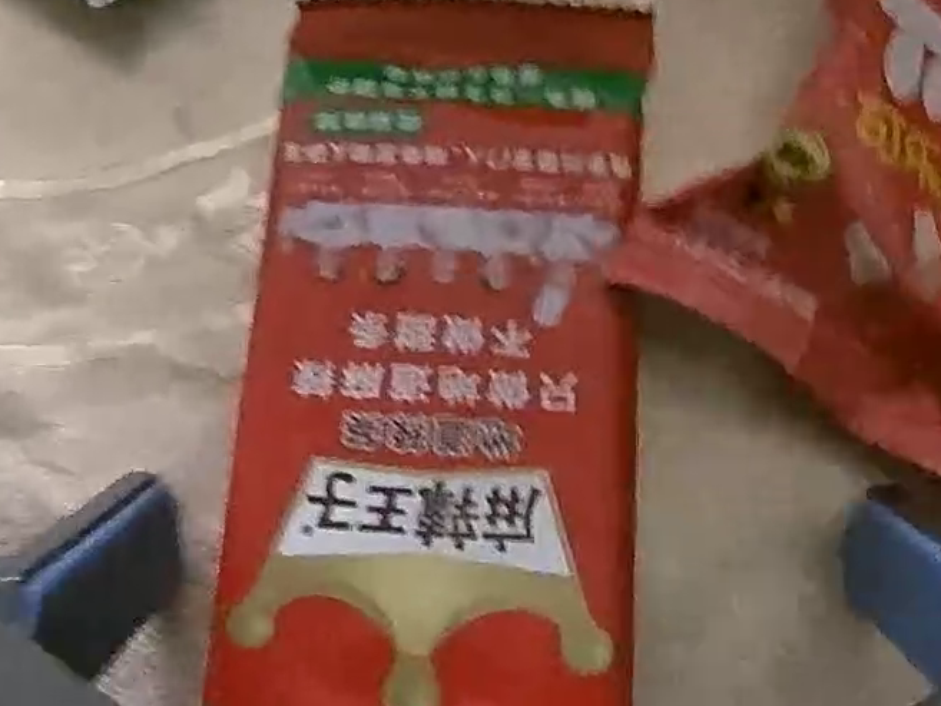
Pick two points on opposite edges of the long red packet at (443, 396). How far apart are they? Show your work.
Real span ≈ 5.6 cm
Edge pixels: (241, 391), (636, 402)
Apparent span = √((636 − 241)² + (402 − 391)²) = 395 px
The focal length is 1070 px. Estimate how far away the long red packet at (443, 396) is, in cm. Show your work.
Distance = focal length × real span ÷ apparent span = 1070 × 5.6 ÷ 395 = 15.2 cm
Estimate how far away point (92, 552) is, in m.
0.105
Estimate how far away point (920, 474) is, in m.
0.152
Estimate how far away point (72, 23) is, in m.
0.185
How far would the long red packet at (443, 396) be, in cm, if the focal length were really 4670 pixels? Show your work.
Distance = focal length × real span ÷ apparent span = 4670 × 5.6 ÷ 395 = 66.2 cm
